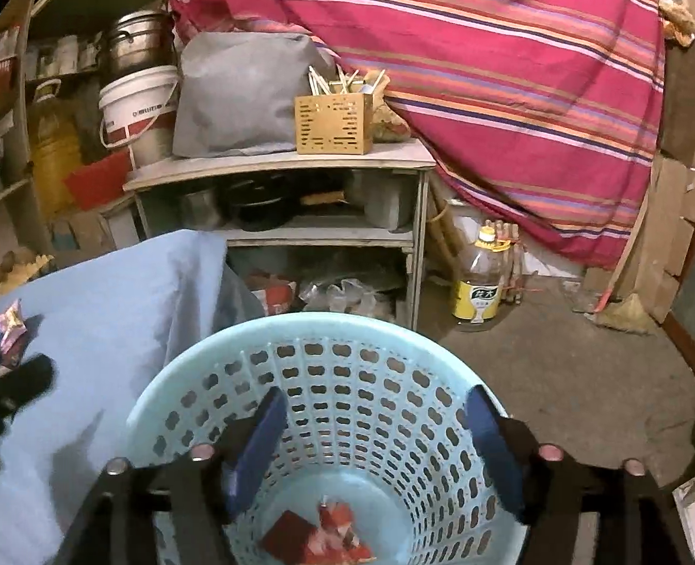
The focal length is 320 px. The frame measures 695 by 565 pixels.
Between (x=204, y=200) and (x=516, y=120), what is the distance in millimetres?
951

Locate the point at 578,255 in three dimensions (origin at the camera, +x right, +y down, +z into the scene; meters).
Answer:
(0.931, -0.130, 1.042)

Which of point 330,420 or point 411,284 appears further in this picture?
point 411,284

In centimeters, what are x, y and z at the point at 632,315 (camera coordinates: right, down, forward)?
(112.3, 10.8, 87.3)

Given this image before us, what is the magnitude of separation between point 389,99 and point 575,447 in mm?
1092

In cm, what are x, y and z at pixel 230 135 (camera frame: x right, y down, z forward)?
(-29.9, -37.0, 70.1)

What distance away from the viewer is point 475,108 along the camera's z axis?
0.79m

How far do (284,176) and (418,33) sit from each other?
0.58 meters

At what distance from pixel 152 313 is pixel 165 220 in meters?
0.65

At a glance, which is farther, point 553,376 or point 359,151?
point 553,376

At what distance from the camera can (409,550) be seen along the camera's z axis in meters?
0.24

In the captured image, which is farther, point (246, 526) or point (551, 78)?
point (551, 78)

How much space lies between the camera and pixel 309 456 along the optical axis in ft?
1.07

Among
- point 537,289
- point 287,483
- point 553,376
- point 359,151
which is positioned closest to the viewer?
point 287,483

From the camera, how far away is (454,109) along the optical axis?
809 mm

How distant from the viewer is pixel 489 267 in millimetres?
872

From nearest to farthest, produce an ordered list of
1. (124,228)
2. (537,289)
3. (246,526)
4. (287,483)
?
(246,526) < (287,483) < (124,228) < (537,289)

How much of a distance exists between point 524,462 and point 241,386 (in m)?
0.24

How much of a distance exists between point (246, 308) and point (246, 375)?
0.793 feet

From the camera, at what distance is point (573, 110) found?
2.380ft

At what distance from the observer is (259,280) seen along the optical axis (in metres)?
0.96

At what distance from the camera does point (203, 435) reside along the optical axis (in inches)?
8.79

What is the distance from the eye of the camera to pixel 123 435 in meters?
0.15
